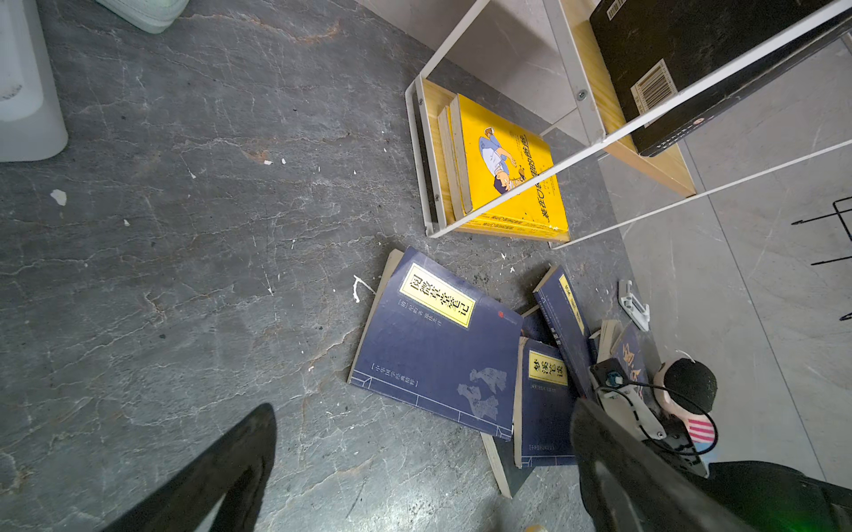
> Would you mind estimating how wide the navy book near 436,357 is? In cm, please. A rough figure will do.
Around 13 cm
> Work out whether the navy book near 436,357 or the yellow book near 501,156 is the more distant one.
The yellow book
